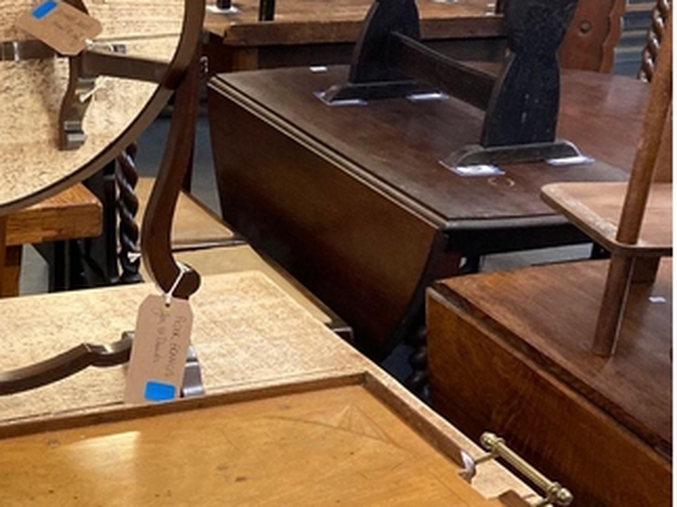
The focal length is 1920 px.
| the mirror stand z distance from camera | 2.00 m |
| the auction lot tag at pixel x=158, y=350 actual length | 0.11 m |
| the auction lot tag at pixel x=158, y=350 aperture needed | 0.06 m |
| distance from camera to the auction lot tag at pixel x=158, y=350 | 2.00 m |
